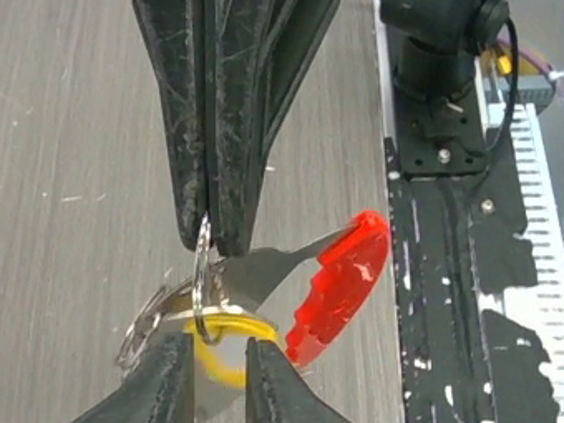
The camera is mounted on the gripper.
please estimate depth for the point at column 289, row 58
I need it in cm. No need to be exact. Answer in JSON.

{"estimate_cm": 18}

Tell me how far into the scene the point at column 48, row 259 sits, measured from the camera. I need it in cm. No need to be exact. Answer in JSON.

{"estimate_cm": 58}

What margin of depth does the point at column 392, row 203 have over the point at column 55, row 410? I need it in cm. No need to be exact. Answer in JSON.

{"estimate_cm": 8}

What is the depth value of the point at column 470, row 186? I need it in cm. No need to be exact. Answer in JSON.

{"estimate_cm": 59}

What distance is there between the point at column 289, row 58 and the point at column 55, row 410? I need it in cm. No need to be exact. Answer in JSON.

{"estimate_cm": 42}

